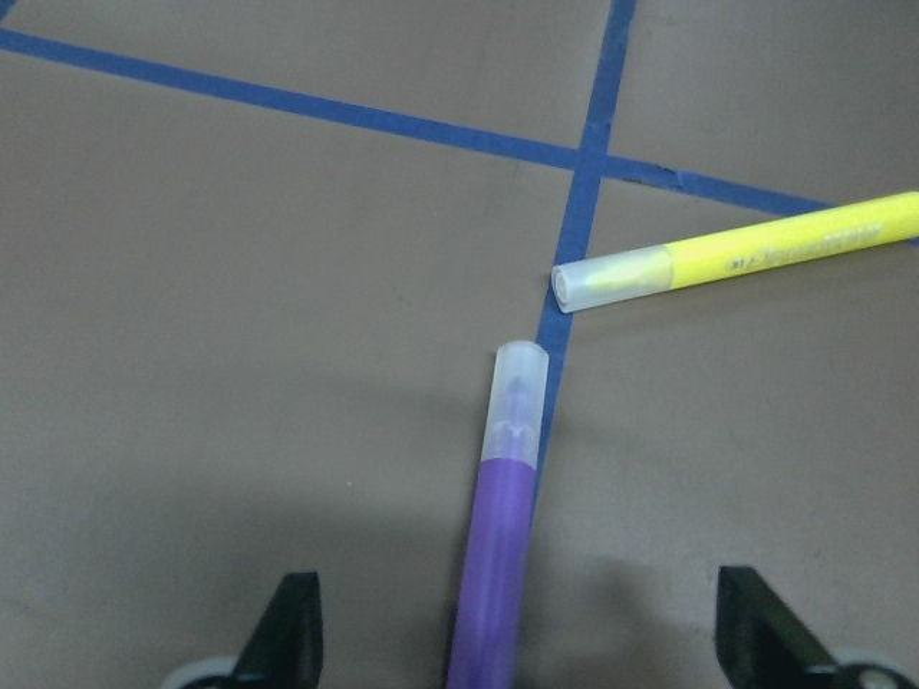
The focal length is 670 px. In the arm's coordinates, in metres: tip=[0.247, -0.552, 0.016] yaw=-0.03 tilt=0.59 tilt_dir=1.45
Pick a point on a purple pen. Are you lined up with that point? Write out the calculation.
Purple pen: pixel (483, 653)
Spot straight below the gripper: (511, 590)
Error right in the image ≈ -0.008 m
Error up in the image ≈ -0.015 m
Image right, in the arm's axes = (cos(yaw), sin(yaw)) = (cos(-0.03), sin(-0.03)) = (1.000, -0.030)
Image up, in the arm's axes = (-sin(yaw), cos(yaw)) = (0.030, 1.000)
Move = error right * image right + error up * image up = -0.008 * (1.000, -0.030) + (-0.015) * (0.030, 1.000) = (-0.008, -0.015) m
New position = tip + move = (0.247, -0.552) + (-0.008, -0.015) = (0.239, -0.567) m
Distance to move = sqrt((-0.008)^2 + (-0.015)^2) = 0.017 m
Lined up (within 0.02 m)? 0.017 < 0.02, so yes
